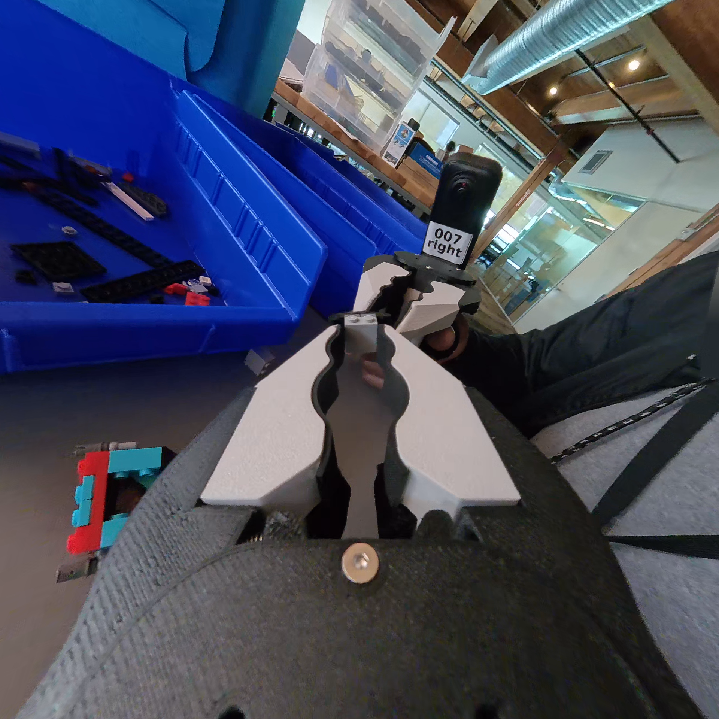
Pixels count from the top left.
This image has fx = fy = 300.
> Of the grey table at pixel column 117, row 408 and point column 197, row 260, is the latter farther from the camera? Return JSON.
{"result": true}
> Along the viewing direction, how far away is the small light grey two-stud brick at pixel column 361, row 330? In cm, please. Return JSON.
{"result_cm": 14}
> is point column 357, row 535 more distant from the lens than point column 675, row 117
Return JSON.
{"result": false}
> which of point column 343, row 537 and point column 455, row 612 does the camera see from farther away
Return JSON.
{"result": "point column 343, row 537"}
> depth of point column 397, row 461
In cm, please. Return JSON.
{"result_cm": 7}
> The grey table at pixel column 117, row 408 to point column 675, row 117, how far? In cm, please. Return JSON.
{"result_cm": 613}
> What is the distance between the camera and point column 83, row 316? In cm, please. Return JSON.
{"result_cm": 13}
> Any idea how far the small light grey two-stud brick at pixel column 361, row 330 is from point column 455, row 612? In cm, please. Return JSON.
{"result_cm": 11}
